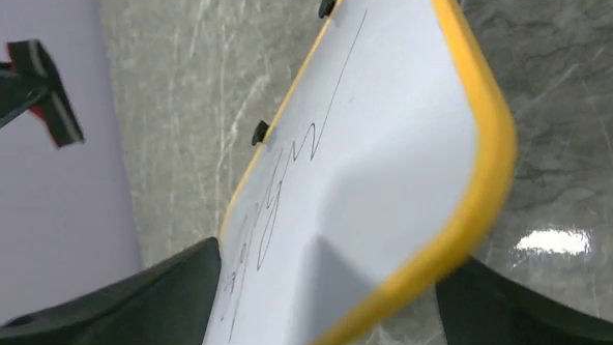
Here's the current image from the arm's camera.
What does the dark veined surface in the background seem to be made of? Marble or similar stone
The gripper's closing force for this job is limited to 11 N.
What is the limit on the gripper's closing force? 11 N
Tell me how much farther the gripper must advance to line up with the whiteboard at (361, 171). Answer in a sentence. Only counting the approach direction, the whiteboard at (361, 171) is forward of the fingertip plane by 1.5 centimeters.
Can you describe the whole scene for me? A white board with a yellow edge and thin dark scribbled lines is seen close up, above a grey veined surface with a bright reflection on it. Dark, blurry gripper fingers reach in at the bottom. At the left there is a pale area and part of a black and red object.
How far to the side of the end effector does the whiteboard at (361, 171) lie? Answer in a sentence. For the fingers to line up with the whiteboard at (361, 171), the hand should shift 1.3 centimeters to the right.
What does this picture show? It shows a close view of a white, yellow-edged board with dark pen-like lines on it, with blurry dark gripper fingers near its lower end.
